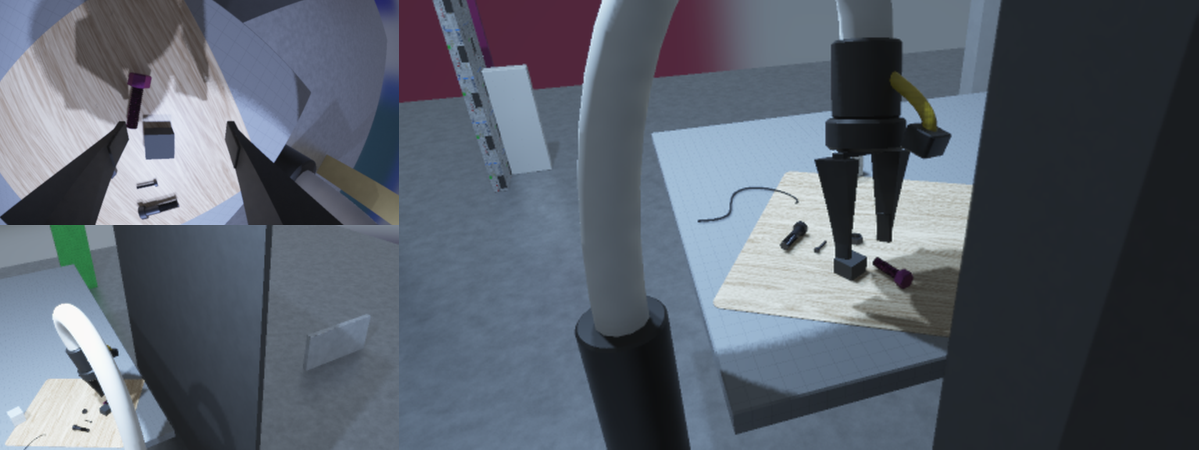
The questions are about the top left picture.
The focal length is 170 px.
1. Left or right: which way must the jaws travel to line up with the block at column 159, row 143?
Left
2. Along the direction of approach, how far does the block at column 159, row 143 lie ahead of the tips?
0.8 in
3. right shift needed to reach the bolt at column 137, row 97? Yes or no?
No
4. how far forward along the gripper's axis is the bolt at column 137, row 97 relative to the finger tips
1.2 in
